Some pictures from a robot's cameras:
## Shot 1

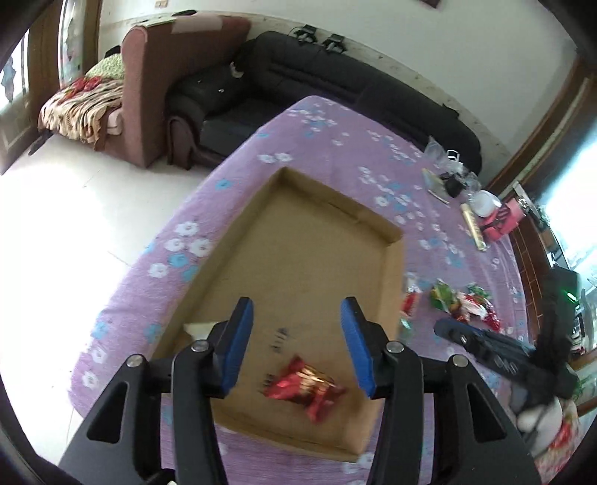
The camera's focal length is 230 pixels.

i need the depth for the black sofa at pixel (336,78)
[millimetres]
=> 1121
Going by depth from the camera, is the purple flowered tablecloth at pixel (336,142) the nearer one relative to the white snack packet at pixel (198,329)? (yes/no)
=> no
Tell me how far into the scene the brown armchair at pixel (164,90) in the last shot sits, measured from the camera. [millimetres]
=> 845
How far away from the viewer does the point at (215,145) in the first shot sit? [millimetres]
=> 1057
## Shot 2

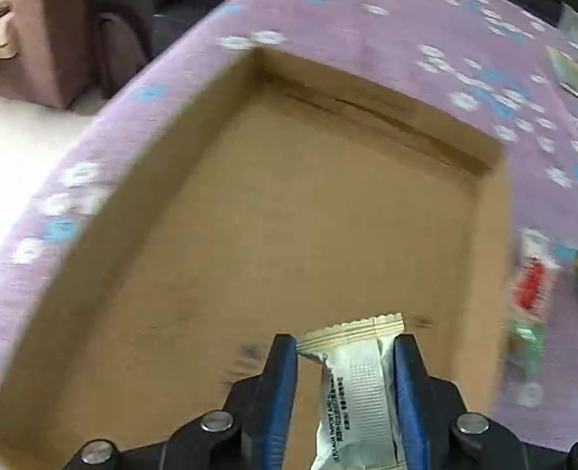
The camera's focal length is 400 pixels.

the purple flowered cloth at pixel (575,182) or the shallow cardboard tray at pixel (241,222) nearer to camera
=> shallow cardboard tray
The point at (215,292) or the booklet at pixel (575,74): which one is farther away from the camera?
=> booklet at pixel (575,74)
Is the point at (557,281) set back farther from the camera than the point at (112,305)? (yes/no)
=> yes
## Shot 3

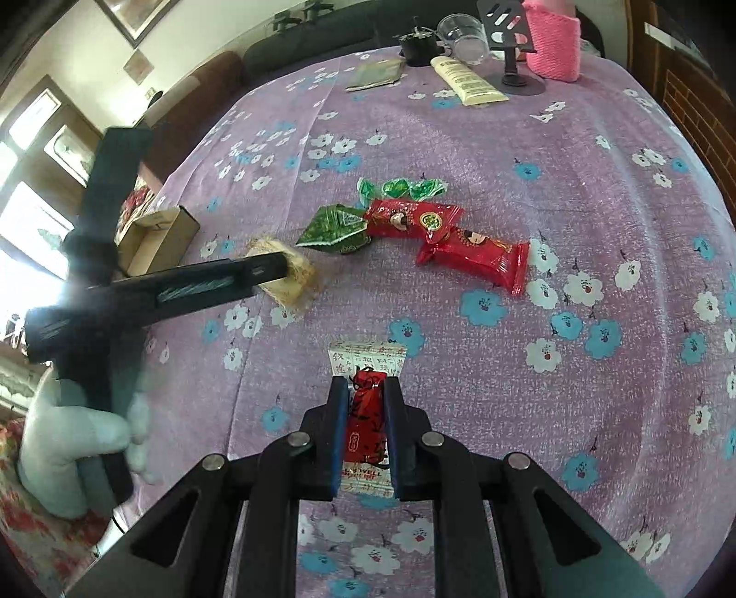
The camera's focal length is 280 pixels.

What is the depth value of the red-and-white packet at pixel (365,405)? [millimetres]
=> 110
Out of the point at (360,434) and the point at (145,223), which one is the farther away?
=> point at (145,223)
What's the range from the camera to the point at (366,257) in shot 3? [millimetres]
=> 188
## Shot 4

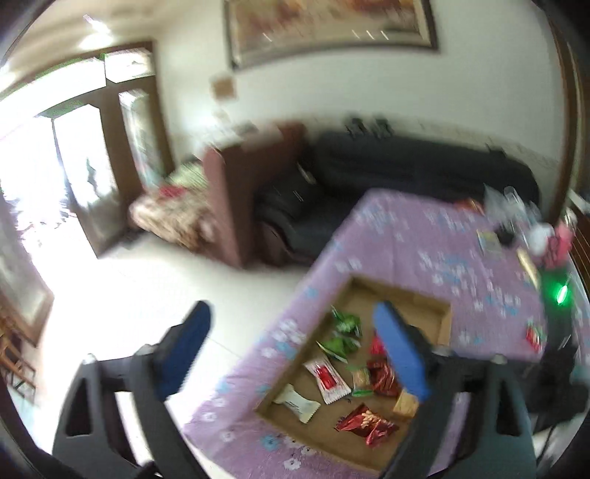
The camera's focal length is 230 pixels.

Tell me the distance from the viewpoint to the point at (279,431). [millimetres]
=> 217
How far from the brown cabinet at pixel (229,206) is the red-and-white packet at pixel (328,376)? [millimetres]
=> 1172
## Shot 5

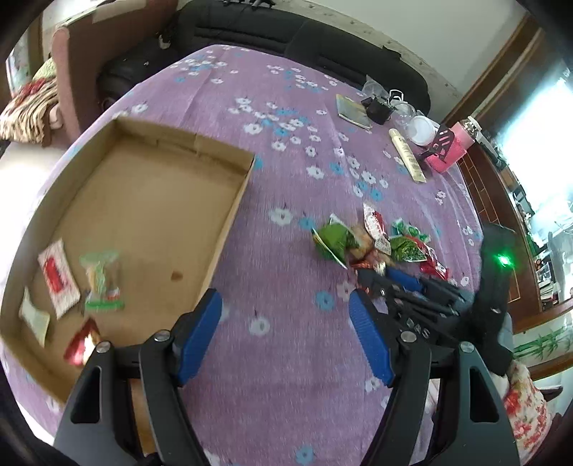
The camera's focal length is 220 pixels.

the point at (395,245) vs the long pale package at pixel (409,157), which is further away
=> long pale package at pixel (409,157)
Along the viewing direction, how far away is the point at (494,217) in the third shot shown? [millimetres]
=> 165
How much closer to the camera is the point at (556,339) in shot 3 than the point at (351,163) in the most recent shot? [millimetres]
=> 201
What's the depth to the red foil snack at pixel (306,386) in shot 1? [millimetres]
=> 169
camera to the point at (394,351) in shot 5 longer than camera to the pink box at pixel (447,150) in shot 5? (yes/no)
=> no
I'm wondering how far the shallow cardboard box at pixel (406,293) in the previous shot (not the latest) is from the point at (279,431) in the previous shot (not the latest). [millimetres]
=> 304
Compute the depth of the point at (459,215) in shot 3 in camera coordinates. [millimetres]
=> 157
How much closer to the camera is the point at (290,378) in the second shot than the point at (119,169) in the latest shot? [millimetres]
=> 90
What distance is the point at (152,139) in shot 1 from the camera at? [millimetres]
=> 1025
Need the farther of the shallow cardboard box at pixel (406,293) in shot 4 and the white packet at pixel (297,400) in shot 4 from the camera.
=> shallow cardboard box
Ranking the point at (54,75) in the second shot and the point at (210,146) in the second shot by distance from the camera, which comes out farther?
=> point at (54,75) in the second shot
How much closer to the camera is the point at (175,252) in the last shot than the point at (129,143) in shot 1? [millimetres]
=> 789
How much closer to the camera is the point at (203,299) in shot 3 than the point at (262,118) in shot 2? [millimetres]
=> 161
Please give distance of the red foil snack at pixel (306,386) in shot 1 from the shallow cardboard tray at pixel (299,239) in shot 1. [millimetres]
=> 173
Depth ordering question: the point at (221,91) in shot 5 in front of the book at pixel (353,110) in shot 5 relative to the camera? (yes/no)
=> yes
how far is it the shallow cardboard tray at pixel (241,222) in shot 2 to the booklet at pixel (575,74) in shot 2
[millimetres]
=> 517
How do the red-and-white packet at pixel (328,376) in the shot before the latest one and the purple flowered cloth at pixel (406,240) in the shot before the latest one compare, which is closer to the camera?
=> red-and-white packet
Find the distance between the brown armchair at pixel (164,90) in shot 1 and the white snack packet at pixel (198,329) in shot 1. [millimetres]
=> 1264
